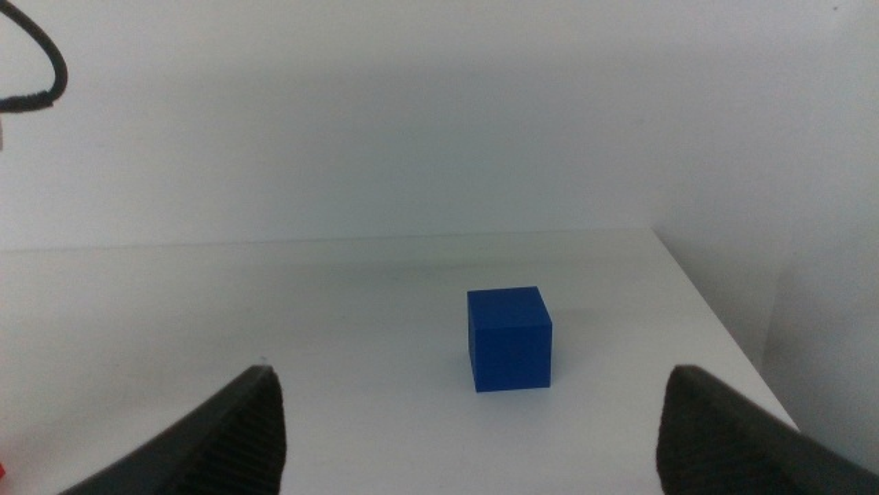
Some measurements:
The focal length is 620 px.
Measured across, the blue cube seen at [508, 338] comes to 54 millimetres.
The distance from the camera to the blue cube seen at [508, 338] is 395 millimetres.
